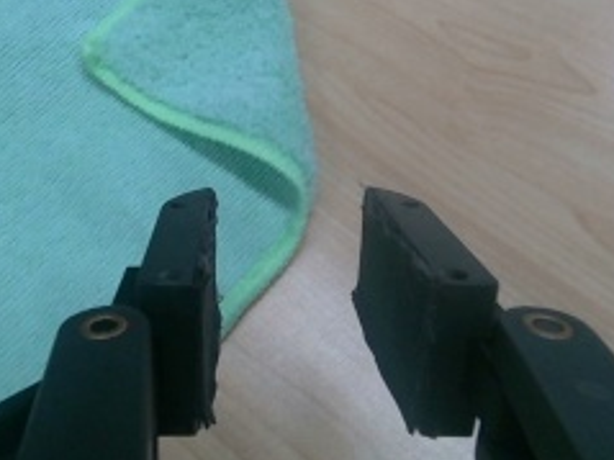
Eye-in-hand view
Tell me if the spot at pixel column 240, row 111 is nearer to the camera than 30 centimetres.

yes

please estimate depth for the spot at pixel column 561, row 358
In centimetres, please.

about 6.8 centimetres

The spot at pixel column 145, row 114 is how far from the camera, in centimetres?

about 20.2 centimetres

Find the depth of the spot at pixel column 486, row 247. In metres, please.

about 0.182 metres

